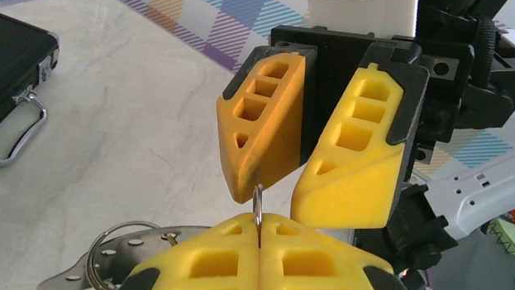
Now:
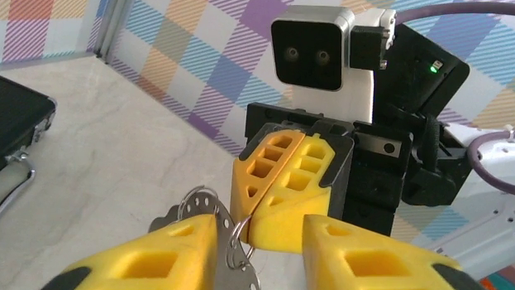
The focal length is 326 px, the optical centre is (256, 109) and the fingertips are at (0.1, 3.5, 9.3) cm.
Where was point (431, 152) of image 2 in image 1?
[483, 64]
